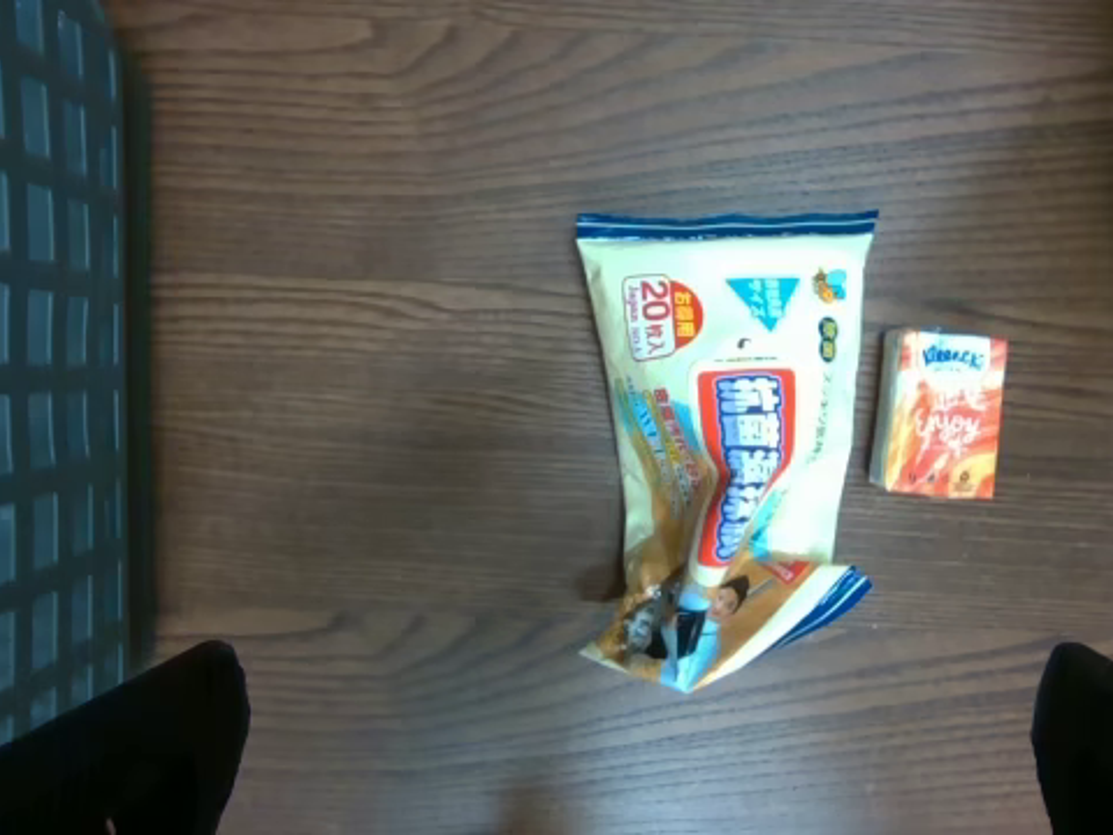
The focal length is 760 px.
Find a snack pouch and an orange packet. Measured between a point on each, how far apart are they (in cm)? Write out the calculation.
Snack pouch: pixel (724, 293), depth ~ 32.8 cm
Orange packet: pixel (935, 451), depth ~ 34.0 cm
Difference in the image plane ~ 11.9 cm
Depth difference = 34.0 - 32.8 = 1.2 cm
Straight-line distance = sqrt(difference in the image plane**2 + depth difference**2) = sqrt(11.9**2 + 1.2**2) = 12.0 cm
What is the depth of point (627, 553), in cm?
36.3
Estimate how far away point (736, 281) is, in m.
0.33
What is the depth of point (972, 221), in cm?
36.3
